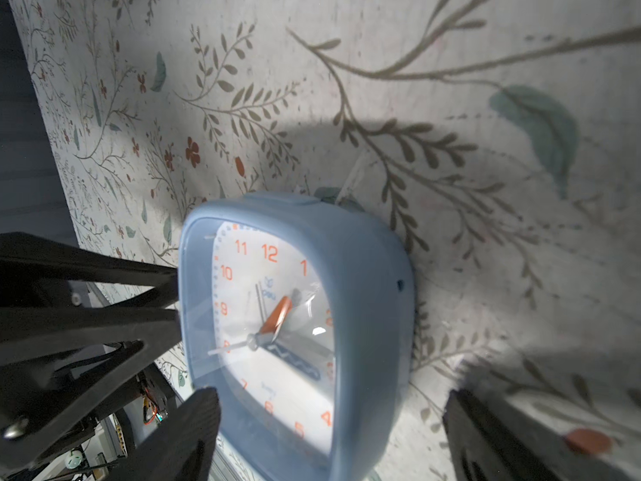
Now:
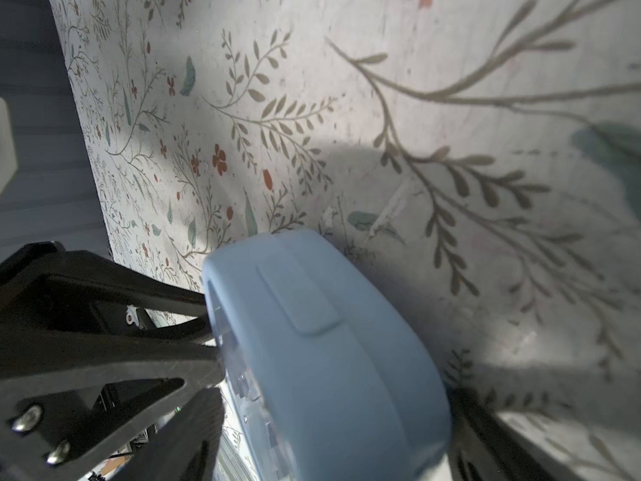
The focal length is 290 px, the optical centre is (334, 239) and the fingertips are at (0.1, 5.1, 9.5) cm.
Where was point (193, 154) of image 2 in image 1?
[166, 149]
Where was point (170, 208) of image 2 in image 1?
[144, 207]
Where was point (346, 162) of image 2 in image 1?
[310, 142]
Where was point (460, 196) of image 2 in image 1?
[408, 162]
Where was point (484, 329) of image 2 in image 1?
[436, 281]
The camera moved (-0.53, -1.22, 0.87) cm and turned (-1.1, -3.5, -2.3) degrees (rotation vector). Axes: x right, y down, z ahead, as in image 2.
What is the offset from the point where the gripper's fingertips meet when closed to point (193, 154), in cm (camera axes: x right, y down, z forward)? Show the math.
Same point in image 1: (166, 149)
Lens distortion: small
Without the rotation = (166, 149) rotated by (1.1, 3.5, 2.3) degrees = (192, 140)
Shift in y = 140 − 154 = -14 px
Pixels from centre = 140 − 239 = -99 px
Depth = (focal length × move down − pixels from centre × move ahead) ÷ shift = (290 × (-1.22) − (-99) × 0.87) ÷ (-14) = (-353.8 − (-86.13)) ÷ (-14) = -267.67 ÷ (-14) = 19.1 cm
Right of the camera ≈ -9.3 cm
Down from the camera ≈ -5.2 cm
Offset = (right, down, depth) − fingertips = (-9.3, -5.2, 19.1) − (0.1, 5.1, 9.5) = (-9.4, -10.3, 9.6) cm
Between the fingers? no
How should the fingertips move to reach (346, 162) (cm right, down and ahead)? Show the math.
Same point in image 1: (310, 142)
Lens distortion: small
Without the rotation = (310, 142) rotated by (1.1, 3.5, 2.3) degrees = (332, 136)
Shift in y = 136 − 162 = -26 px
Pixels from centre = 136 − 239 = -103 px
Depth = (focal length × move down − pixels from centre × move ahead) ÷ shift = (290 × (-1.22) − (-103) × 0.87) ÷ (-26) = (-353.8 − (-89.61)) ÷ (-26) = -264.19 ÷ (-26) = 10.2 cm
Right of the camera ≈ 0.4 cm
Down from the camera ≈ -2.5 cm
Offset = (right, down, depth) − fingertips = (0.4, -2.5, 10.2) − (0.1, 5.1, 9.5) = (0.3, -7.6, 0.7) cm
Between the fingers? no
